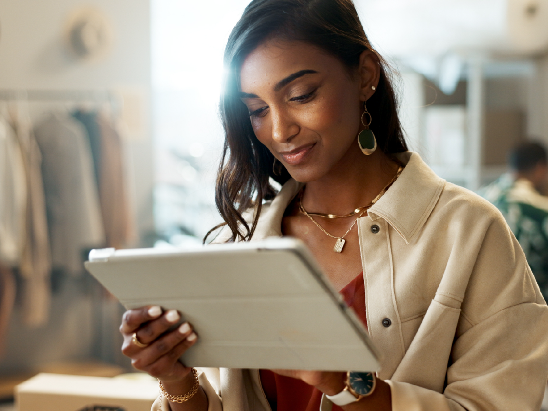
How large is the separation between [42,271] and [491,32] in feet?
10.6

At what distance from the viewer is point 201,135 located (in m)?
5.54

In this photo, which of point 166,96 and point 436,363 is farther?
point 166,96

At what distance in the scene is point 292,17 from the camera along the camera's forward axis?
1212 mm

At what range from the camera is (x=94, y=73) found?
5174 mm

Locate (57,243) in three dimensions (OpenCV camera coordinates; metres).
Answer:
(-1.39, 0.25, 4.64)

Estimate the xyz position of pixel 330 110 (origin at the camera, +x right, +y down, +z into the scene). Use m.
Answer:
(0.10, -0.16, 1.21)

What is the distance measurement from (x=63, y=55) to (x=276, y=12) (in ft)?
13.9

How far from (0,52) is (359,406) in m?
4.62

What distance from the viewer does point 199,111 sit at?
5.52 metres

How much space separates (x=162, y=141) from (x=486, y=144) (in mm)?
2452

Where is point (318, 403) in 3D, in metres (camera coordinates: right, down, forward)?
(0.08, 0.35, 1.24)

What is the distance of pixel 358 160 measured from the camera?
137 centimetres

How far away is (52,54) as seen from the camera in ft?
16.7

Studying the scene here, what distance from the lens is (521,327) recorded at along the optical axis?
1136 mm

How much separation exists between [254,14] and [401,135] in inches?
15.7

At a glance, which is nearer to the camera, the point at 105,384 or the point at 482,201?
the point at 482,201

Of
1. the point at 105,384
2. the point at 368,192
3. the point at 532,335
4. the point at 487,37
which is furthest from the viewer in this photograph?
the point at 487,37

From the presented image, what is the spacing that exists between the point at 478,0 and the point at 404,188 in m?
3.59

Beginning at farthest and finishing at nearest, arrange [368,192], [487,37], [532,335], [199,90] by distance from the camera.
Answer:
1. [199,90]
2. [487,37]
3. [368,192]
4. [532,335]

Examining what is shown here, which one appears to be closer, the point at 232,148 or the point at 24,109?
the point at 232,148

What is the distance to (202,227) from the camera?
17.9 ft

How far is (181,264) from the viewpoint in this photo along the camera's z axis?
91cm
